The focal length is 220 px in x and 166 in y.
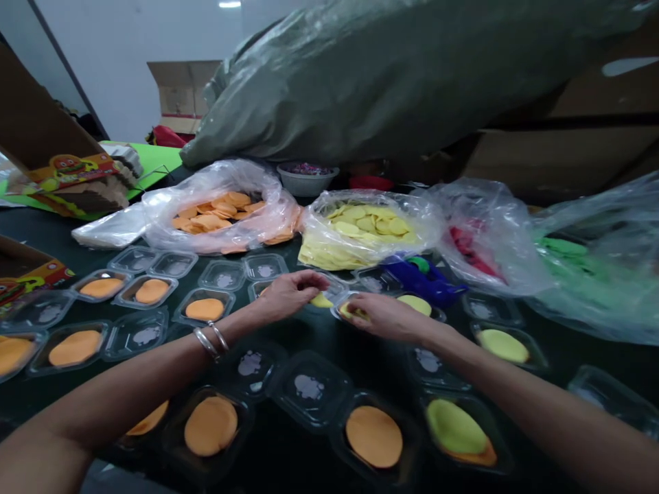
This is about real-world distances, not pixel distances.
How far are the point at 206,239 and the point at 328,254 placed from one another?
0.287 metres

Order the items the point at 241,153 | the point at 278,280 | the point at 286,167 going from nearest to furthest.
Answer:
the point at 278,280 < the point at 241,153 < the point at 286,167

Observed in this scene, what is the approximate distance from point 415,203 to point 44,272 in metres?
0.812

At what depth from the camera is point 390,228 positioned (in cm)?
66.8

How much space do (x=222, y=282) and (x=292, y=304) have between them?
8.65 inches

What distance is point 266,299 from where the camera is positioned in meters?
0.271

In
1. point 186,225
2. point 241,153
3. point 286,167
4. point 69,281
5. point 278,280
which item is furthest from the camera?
point 286,167

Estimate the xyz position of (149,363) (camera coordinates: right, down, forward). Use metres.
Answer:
(-0.173, 0.151, 0.177)

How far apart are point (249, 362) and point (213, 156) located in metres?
0.840

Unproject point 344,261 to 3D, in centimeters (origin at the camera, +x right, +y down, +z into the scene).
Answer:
(3.0, 4.4, 50.8)

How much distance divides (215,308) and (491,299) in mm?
543

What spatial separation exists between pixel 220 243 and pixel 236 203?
271mm

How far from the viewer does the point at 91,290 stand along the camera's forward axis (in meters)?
0.315

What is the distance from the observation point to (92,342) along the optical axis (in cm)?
25.1

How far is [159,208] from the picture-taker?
1.413ft

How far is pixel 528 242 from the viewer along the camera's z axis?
502 mm

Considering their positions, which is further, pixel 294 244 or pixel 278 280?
pixel 294 244

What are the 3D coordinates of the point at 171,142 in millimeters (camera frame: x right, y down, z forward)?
(-1323, -1183, 1615)

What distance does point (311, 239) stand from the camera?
0.529 m

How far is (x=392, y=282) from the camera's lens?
1.635ft

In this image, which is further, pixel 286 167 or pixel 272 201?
pixel 286 167

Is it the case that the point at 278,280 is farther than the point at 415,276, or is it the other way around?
the point at 415,276

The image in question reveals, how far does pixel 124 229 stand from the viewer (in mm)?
460
